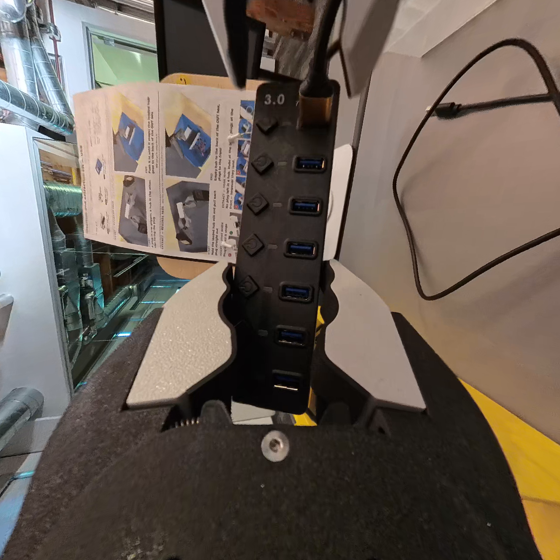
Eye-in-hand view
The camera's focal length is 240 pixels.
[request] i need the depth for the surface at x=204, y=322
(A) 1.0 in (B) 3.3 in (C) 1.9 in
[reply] (B)
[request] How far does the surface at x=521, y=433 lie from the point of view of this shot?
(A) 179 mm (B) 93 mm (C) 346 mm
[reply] (A)
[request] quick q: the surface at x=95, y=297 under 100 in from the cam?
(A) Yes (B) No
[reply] (B)
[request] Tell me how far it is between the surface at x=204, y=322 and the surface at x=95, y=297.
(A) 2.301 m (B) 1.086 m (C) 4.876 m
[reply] (C)
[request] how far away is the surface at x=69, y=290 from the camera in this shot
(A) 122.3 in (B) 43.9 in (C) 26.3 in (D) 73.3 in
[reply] (A)
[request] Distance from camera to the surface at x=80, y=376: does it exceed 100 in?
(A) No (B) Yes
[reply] (B)
